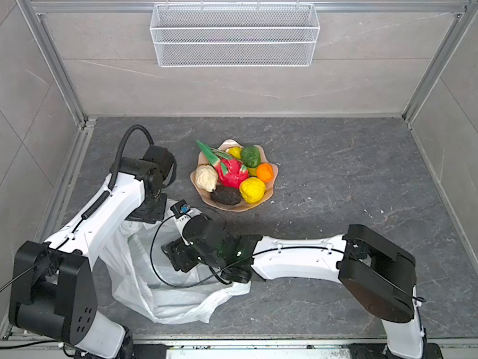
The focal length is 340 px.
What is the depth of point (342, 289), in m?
0.856
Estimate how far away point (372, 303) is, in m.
0.500
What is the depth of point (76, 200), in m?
1.024
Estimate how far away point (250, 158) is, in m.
0.987
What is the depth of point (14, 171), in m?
0.889
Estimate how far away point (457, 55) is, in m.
1.028
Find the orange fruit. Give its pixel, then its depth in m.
(265, 171), 0.971 m
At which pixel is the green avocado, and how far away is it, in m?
(251, 153), 0.988 m
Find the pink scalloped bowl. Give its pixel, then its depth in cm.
(231, 143), 106.7 cm
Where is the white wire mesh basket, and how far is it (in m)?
(180, 40), 0.952 m
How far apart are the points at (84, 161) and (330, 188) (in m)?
0.780
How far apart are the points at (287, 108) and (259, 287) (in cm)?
64.1
